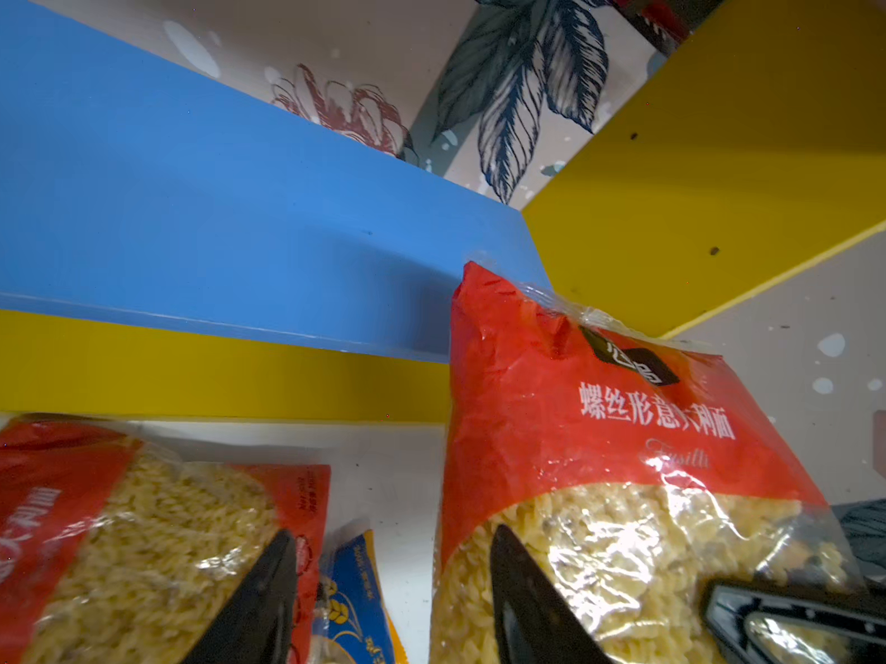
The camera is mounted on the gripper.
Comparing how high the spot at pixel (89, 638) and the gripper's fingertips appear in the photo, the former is lower.
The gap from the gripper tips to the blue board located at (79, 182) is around 22.4 centimeters.
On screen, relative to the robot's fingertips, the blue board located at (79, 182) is higher.
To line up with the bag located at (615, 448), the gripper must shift right.
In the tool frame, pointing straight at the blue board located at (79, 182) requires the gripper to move up.
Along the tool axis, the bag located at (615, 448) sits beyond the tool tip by 4.6 centimeters.
